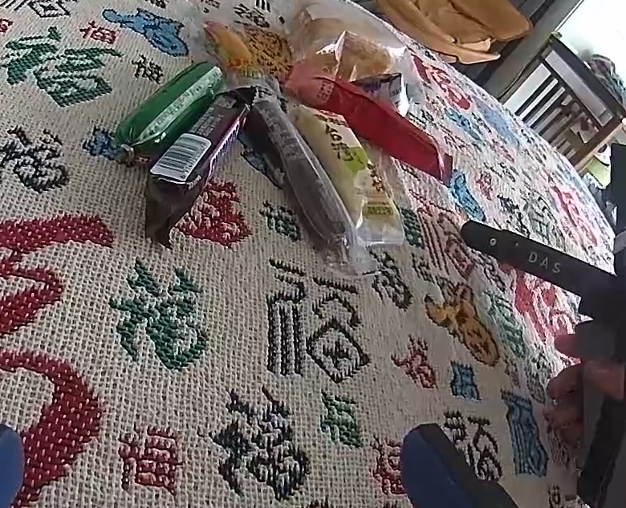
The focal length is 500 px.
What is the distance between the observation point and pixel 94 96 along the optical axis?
0.21 meters

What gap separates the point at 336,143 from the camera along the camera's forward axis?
27.8 centimetres

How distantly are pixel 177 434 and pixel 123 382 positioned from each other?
0.077ft

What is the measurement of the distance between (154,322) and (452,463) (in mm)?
108

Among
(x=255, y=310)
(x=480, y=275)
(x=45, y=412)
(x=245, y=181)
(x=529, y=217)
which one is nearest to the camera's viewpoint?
(x=45, y=412)

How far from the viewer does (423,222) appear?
31.5 cm

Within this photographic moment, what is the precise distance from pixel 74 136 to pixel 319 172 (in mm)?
118

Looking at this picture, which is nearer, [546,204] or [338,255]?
[338,255]

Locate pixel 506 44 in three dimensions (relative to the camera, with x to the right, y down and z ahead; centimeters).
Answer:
(111.4, -114.9, 243.1)

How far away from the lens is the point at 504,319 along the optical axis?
0.31 m

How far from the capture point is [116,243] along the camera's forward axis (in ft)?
0.56

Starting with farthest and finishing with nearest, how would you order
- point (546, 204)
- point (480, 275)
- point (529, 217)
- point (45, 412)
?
point (546, 204)
point (529, 217)
point (480, 275)
point (45, 412)

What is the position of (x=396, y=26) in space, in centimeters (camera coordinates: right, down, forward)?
(38.8, -96.0, 193.4)

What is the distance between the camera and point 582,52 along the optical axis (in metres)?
2.29

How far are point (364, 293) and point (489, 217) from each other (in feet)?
0.72

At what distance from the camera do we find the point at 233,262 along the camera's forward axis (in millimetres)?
199

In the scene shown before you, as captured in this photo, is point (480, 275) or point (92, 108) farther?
point (480, 275)

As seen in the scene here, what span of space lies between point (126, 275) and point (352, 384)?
0.324 feet

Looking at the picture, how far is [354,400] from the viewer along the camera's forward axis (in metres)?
0.19

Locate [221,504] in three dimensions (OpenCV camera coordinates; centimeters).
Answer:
(-2.5, 7.6, 13.5)

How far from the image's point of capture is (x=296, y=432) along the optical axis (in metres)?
0.17

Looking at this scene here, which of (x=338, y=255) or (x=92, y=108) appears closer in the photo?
(x=92, y=108)

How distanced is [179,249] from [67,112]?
0.09m
